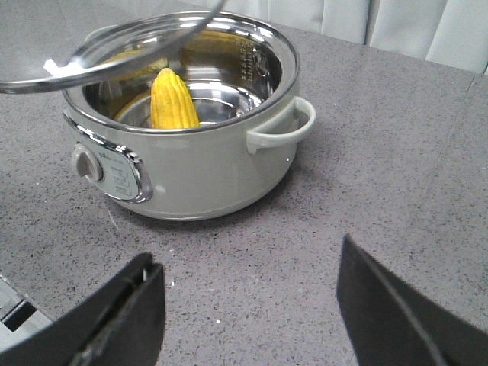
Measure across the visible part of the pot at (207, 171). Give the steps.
Physical size ≈ 22.1 cm
Opposite edges: (89, 180), (297, 78)
Size in pixels = √((297 − 89)² + (180 − 78)²) = 232 px
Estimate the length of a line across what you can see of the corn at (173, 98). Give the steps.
Physical size ≈ 4.4 cm
Opposite edges: (151, 98), (191, 98)
Size in pixels = 191 − 151 = 40 px
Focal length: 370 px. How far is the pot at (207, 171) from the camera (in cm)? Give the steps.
Depth = focal length × physical size ÷ size in pixels = 370 × 22.1 ÷ 232 = 35.2 cm
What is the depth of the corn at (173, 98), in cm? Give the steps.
Depth = focal length × physical size ÷ size in pixels = 370 × 4.4 ÷ 40 = 40.7 cm
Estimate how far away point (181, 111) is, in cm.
39.7
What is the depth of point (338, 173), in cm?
45.5
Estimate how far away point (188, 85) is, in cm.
49.8
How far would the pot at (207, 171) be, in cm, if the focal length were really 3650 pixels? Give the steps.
Depth = focal length × physical size ÷ size in pixels = 3650 × 22.1 ÷ 232 = 347.7 cm
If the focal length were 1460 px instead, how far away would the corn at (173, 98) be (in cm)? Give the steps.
Depth = focal length × physical size ÷ size in pixels = 1460 × 4.4 ÷ 40 = 160.6 cm
